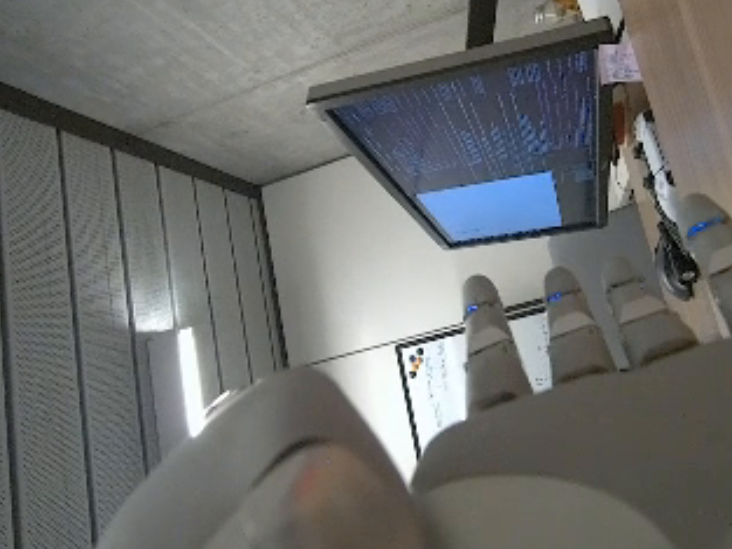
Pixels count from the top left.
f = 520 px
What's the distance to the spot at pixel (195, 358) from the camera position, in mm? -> I'd say 1872 millimeters.
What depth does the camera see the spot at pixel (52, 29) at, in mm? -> 1481 millimeters from the camera.
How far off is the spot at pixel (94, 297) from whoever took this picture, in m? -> Approximately 1.770 meters.
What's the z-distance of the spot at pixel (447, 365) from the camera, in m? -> It's roughly 2.059 meters from the lens.
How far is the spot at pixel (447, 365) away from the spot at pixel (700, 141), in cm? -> About 176.0 centimeters.
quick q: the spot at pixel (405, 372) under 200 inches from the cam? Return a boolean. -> True
